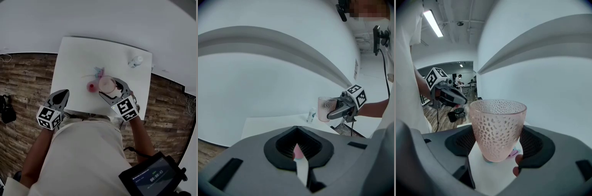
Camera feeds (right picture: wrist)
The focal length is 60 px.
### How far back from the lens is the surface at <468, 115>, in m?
Around 1.871 metres.

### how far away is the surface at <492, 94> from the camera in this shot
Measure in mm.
Around 1443 millimetres.

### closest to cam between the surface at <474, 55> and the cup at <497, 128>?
The cup at <497, 128>.

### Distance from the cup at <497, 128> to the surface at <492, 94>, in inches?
Around 54.9 inches.

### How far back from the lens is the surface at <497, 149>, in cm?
Around 6.2 centimetres.

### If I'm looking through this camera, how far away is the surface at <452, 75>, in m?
Around 4.185 metres.

